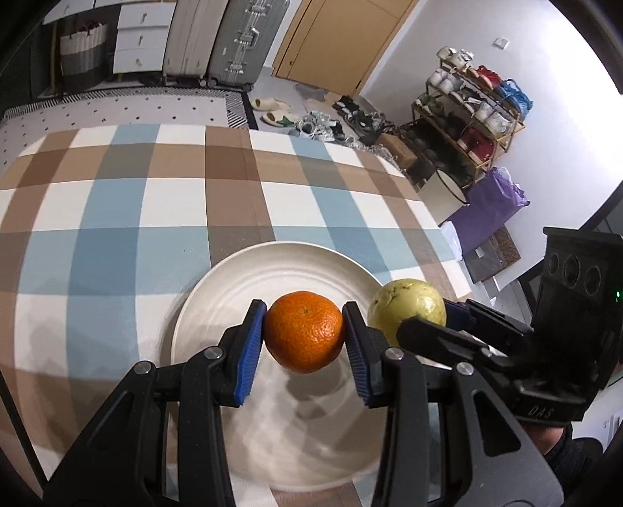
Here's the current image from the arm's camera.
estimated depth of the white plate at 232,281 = 0.174 m.
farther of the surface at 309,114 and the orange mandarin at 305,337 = The surface at 309,114.
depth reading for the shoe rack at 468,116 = 1.005 m.
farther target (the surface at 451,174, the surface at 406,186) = The surface at 451,174.
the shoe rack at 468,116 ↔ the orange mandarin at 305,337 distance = 1.523 m.
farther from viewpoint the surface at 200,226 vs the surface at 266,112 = The surface at 266,112.
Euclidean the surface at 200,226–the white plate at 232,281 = 0.067 m.
